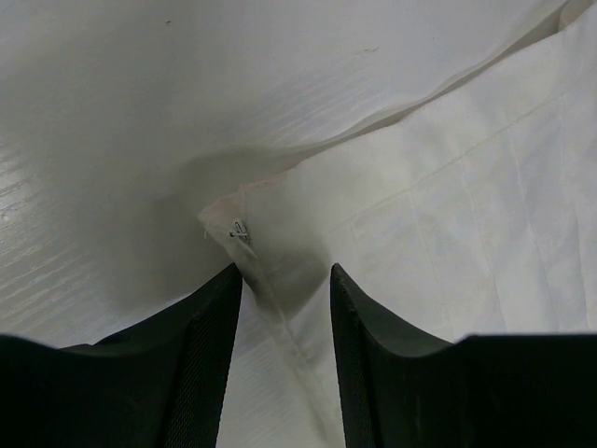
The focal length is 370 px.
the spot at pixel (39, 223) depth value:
113 millimeters.
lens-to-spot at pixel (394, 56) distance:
150 millimeters.
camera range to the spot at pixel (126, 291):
132 millimeters.
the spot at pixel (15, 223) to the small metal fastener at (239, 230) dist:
71 millimeters.
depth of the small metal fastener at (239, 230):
142 millimeters.
